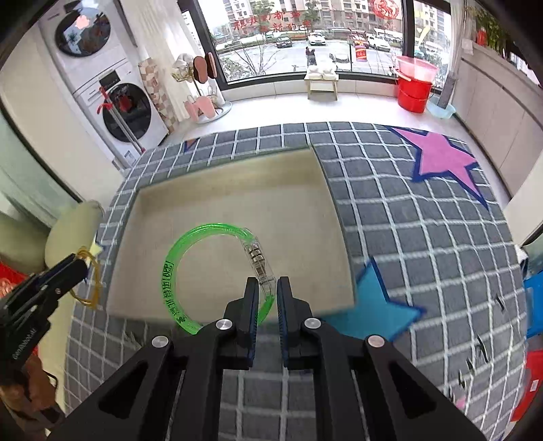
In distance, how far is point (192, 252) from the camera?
0.246 m

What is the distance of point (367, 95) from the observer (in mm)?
1386

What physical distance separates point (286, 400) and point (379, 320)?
0.117 metres

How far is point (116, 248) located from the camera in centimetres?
24.2

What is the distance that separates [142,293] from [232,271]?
0.132m

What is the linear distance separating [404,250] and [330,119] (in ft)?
4.493

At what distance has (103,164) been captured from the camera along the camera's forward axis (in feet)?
2.623

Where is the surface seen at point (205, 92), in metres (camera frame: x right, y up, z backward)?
(-0.532, 1.216, -1.478)

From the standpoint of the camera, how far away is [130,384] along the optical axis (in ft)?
0.143

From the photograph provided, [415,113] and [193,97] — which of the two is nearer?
[415,113]

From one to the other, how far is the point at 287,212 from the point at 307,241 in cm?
4.6

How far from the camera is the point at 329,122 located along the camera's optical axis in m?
0.332

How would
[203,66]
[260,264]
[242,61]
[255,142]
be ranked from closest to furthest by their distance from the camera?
[260,264]
[255,142]
[203,66]
[242,61]

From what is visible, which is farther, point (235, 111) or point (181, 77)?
point (235, 111)

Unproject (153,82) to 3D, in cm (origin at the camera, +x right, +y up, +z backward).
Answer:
(-91.7, 121.1, -118.9)

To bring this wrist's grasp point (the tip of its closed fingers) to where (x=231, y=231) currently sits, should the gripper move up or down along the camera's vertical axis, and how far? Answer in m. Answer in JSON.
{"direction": "up", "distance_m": 0.037}

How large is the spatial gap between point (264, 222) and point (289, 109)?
1522 mm

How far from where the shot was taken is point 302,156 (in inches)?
10.50

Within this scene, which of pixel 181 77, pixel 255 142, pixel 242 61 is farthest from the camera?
pixel 242 61

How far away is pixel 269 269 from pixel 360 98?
73.92 inches

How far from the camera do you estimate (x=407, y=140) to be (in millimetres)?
278

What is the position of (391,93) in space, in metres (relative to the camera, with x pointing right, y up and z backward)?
(1.125, 1.238, -1.300)

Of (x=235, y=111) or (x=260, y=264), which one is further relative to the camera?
(x=235, y=111)

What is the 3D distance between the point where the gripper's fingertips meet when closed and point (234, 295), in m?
0.090

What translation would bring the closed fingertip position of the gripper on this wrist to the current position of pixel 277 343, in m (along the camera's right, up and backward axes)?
(0.010, -0.070, -0.049)

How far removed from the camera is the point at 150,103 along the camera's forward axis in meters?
1.301

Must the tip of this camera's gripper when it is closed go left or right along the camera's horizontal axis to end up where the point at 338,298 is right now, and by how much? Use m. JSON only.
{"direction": "right", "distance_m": 0.059}
